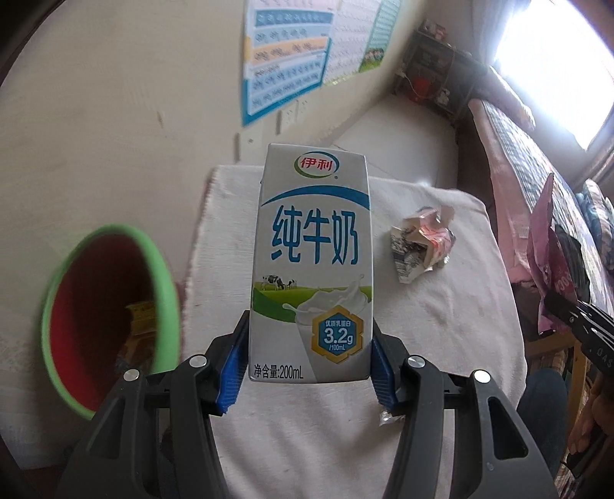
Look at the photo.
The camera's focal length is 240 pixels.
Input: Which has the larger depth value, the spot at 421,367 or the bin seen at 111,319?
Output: bin seen at 111,319
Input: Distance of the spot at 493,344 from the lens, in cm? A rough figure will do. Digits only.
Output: 27
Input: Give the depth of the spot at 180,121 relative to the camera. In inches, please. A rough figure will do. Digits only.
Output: 12
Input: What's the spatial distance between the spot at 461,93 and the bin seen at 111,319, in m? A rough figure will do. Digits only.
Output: 2.65
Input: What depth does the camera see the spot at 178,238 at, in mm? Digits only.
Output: 494
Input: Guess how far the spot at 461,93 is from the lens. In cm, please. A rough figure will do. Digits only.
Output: 141
